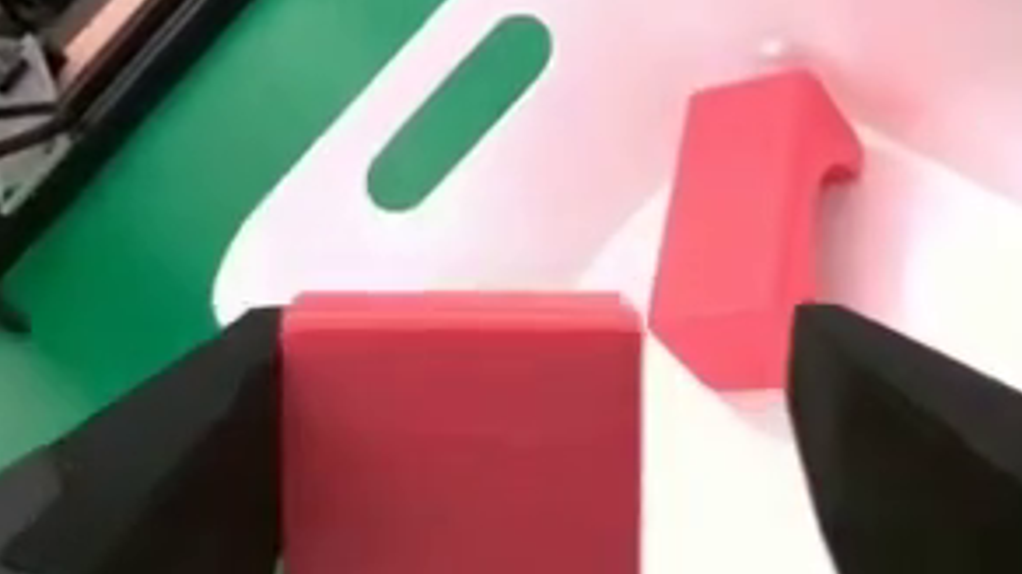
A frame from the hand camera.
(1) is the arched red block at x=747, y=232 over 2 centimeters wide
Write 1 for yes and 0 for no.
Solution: 1
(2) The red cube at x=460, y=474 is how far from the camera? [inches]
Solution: 3.7 inches.
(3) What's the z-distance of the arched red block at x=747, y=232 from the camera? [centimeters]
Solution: 21.9 centimeters.
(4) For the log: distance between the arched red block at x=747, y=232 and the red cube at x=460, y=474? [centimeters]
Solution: 13.8 centimeters.
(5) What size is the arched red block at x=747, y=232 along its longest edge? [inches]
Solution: 2.6 inches.
